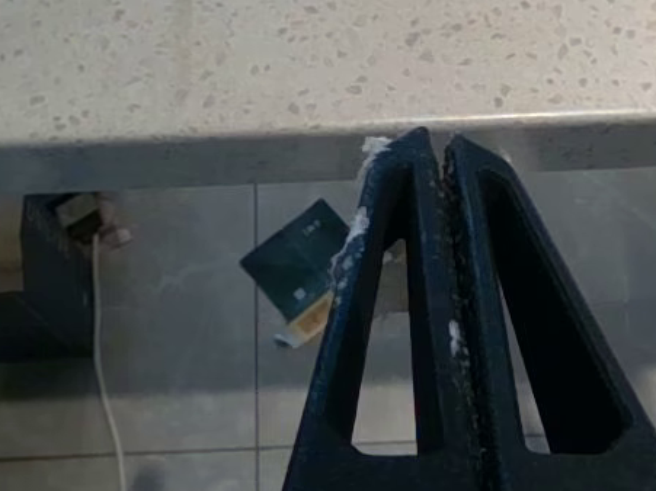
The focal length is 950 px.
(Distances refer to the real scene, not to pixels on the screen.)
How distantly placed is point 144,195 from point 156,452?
1.096ft

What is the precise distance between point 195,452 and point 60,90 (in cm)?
89.5

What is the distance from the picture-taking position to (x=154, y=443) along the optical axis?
3.710ft

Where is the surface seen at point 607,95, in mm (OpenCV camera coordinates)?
(83, -45, 276)

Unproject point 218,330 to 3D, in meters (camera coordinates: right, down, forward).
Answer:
(-0.133, 0.105, 1.171)

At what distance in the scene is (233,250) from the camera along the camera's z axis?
1204 mm

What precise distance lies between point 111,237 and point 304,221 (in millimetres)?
261

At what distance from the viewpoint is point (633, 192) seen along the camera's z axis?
119.4 cm

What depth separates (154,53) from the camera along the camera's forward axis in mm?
282

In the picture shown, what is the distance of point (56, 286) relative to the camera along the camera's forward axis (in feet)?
3.52

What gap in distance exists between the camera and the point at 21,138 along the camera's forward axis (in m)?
0.27

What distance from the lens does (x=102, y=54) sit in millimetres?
282

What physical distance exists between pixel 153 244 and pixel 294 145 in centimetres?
96.3

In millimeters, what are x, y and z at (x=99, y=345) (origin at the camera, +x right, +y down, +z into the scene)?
(-283, 124, 1180)

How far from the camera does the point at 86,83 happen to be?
11.00 inches

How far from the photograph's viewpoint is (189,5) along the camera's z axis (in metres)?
0.29
